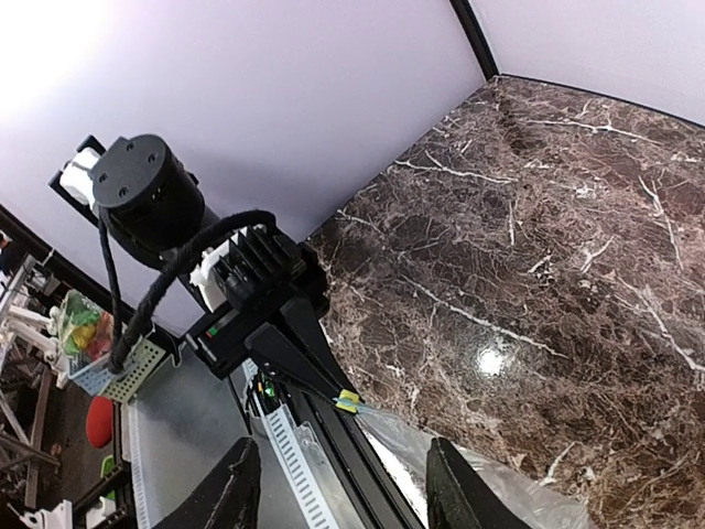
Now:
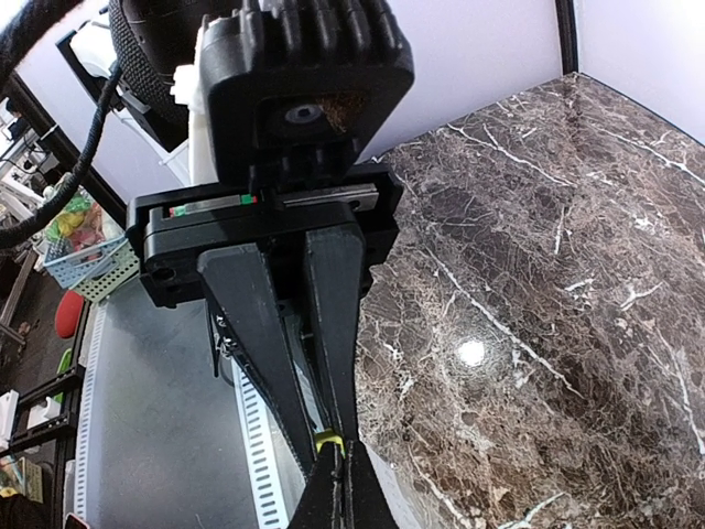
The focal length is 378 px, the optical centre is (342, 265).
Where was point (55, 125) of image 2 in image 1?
[52, 249]
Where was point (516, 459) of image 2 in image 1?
[524, 426]
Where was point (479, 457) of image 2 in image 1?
[492, 435]
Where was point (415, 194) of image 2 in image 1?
[382, 232]
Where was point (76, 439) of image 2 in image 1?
[137, 526]
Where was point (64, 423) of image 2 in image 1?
[123, 516]
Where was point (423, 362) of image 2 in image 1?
[423, 371]
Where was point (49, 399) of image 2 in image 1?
[102, 499]
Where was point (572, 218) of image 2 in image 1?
[520, 209]
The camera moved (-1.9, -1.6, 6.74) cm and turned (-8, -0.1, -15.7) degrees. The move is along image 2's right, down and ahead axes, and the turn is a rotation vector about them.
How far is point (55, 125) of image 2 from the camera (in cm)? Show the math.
In image 1: (52, 249)
Lens distortion: too large to triangulate
Estimated depth ≈ 49.9 cm
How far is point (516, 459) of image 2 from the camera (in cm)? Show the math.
In image 1: (524, 426)
Lens distortion: too large to triangulate
Estimated depth ≈ 30.3 cm
